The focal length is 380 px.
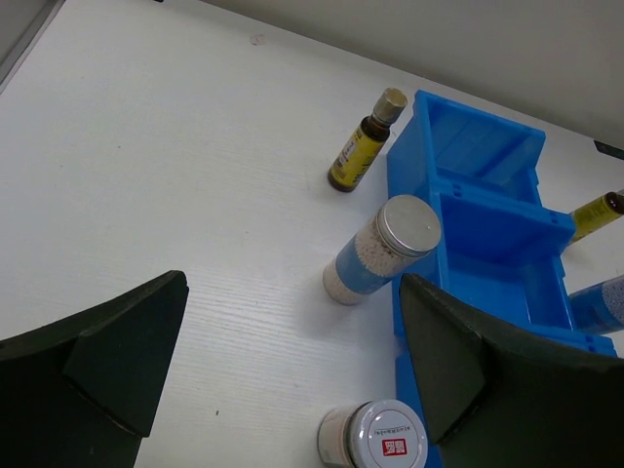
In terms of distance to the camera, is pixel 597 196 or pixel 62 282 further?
pixel 597 196

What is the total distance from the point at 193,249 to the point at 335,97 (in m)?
0.346

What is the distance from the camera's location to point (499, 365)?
0.235ft

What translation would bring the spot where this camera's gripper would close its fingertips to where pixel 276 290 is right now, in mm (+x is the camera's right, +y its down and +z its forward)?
(-26, 41, 273)

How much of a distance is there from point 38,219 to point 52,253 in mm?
40

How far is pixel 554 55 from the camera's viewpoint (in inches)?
26.11

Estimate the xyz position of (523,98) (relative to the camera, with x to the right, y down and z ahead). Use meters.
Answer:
(0.429, -0.272, 0.744)

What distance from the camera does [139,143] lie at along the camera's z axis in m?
0.456

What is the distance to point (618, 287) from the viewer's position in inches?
17.26

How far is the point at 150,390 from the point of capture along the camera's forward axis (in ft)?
0.385

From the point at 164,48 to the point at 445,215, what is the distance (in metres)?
0.449

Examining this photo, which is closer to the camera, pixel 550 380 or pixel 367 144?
pixel 550 380

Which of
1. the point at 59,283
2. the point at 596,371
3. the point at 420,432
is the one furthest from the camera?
the point at 59,283

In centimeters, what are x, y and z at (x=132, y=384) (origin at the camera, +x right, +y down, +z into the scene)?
(-4.8, 4.1, 10.5)

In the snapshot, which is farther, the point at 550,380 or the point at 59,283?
the point at 59,283

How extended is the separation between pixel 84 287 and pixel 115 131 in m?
0.197

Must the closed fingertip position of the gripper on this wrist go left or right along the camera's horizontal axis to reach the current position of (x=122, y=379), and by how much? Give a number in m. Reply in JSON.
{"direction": "left", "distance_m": 0.042}

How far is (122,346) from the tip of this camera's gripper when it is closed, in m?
0.067

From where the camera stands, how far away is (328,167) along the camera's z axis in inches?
20.89

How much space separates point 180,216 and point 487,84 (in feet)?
2.061

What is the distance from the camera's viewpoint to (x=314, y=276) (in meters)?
0.445

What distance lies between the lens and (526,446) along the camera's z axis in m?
0.066

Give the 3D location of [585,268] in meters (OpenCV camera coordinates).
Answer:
(0.442, 0.049, 0.596)

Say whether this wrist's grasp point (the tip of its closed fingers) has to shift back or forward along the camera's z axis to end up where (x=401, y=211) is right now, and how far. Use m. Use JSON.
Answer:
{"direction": "forward", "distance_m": 0.183}

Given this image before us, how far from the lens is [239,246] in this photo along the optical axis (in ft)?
1.423

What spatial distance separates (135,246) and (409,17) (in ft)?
1.842

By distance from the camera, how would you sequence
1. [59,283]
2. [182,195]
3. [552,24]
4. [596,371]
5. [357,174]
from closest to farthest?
[596,371]
[59,283]
[182,195]
[357,174]
[552,24]
